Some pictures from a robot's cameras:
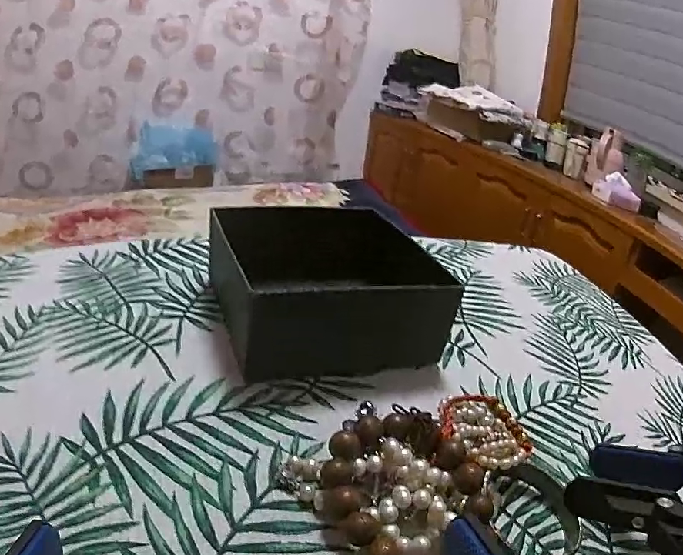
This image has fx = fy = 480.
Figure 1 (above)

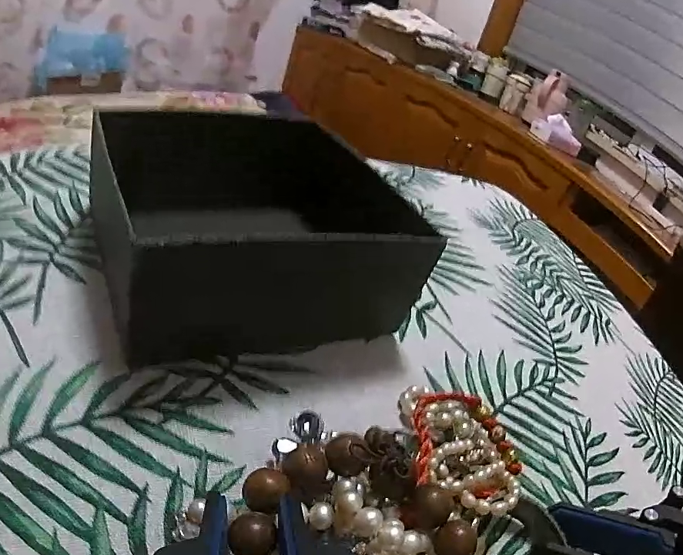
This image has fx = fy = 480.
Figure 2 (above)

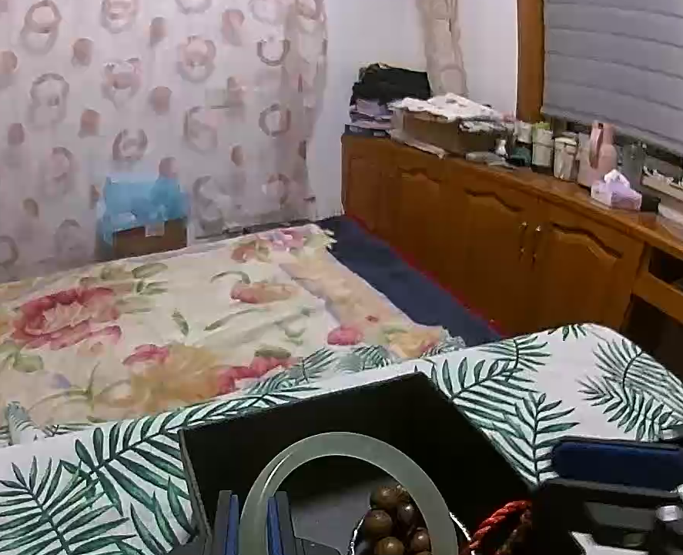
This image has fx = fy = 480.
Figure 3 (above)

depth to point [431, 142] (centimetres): 183.5
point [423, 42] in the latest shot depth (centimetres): 229.5
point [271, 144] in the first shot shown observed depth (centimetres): 222.5
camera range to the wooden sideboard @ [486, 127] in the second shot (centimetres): 145.7
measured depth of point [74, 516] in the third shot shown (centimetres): 19.2
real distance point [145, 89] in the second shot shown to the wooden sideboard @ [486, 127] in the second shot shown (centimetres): 141.9
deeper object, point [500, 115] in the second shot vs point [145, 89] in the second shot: point [145, 89] in the second shot
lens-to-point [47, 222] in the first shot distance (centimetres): 110.1
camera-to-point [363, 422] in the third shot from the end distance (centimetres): 20.1
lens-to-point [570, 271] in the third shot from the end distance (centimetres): 53.2
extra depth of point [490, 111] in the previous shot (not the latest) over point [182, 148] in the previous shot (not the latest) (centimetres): 127.0
